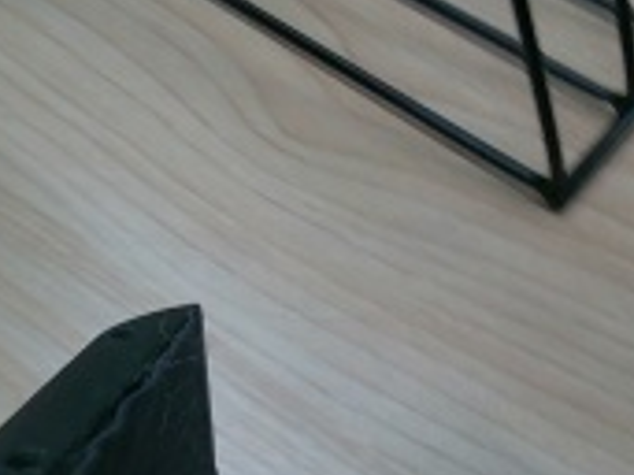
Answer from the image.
### How far into the scene is point (554, 450), counting from the camera? Answer in centimeters. Roughly is fine. Just the number.
14

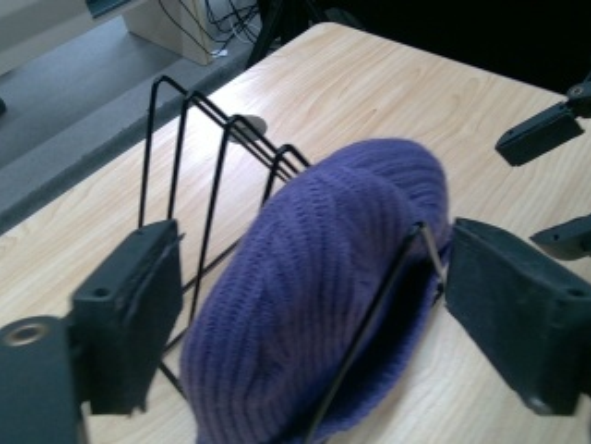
### How far into the scene is point (261, 226), counting from the camera? Answer in centimeters. Roughly is fine. Just the number.
14

